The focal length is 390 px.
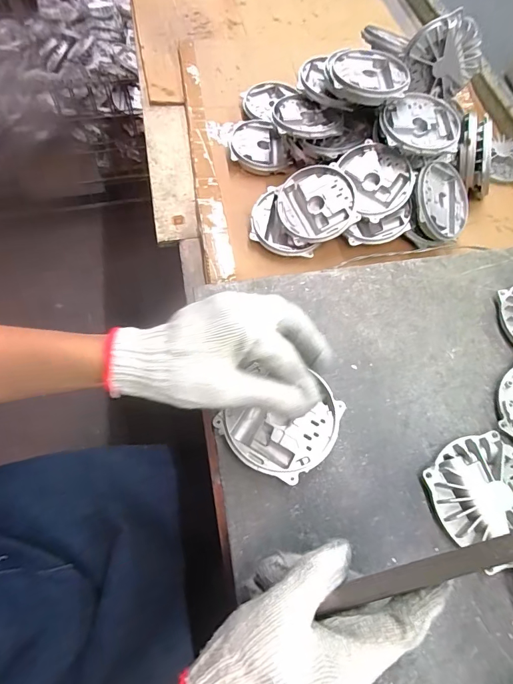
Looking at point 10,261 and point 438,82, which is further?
point 10,261

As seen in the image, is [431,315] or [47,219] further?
[47,219]

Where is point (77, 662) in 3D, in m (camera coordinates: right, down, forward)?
(-0.172, 0.307, 0.370)

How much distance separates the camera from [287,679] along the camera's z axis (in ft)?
0.77

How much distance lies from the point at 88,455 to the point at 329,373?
1.073 feet

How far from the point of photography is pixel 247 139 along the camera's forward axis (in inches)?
25.34

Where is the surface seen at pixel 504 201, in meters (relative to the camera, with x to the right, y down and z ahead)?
(0.409, -0.232, 0.638)

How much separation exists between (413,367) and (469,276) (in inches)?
6.21

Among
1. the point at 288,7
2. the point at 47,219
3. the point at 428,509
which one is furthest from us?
the point at 47,219

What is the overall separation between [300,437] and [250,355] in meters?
0.12

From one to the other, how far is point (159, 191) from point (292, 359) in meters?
0.44

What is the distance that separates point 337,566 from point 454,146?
0.54 m

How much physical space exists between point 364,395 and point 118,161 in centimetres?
132.6

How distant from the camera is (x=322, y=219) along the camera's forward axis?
54.0cm

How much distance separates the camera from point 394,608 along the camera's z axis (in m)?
0.25

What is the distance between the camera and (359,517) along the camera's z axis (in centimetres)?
35.0

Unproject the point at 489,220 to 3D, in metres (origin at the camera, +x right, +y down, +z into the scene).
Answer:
(0.376, -0.196, 0.622)

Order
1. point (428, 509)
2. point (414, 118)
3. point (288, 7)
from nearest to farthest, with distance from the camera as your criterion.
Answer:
1. point (428, 509)
2. point (414, 118)
3. point (288, 7)

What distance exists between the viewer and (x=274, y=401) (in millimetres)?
292

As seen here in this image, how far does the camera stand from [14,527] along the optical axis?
39.9 cm

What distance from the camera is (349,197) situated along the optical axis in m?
0.53

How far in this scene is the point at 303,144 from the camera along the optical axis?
584 millimetres

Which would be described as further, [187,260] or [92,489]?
[187,260]
